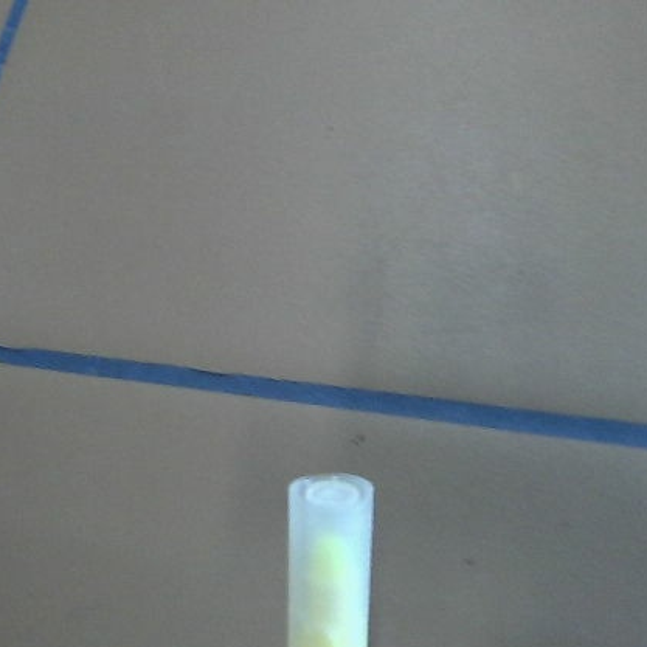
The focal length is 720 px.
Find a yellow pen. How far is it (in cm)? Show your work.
Position in the image: (329, 505)
Edge pixels: (289, 608), (368, 609)
Apparent span = sqrt((368 - 289)**2 + (609 - 608)**2) = 79 px
Actual span ~ 1.5 cm
Depth = focal length * actual span / apparent span = 720 * 1.5 / 79 = 13.7 cm
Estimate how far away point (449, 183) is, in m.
0.342
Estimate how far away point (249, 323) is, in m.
0.337
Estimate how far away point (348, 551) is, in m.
0.131
